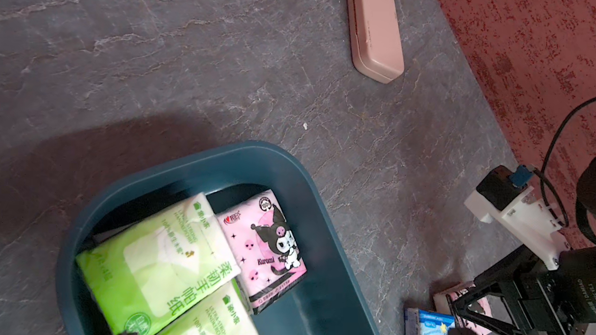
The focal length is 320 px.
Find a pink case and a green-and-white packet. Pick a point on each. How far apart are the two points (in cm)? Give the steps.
Pink case: at (378, 59), depth ≈ 40.6 cm
Green-and-white packet: at (165, 263), depth ≈ 17.7 cm
Offset in the image plane ≈ 25.0 cm
Depth offset = 40.6 − 17.7 = 22.9 cm
Straight-line distance = √(offset in the image plane² + depth offset²) = √(25.0² + 22.9²) = 33.9 cm
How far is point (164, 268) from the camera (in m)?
0.176
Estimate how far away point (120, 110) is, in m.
0.247
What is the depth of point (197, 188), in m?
0.248
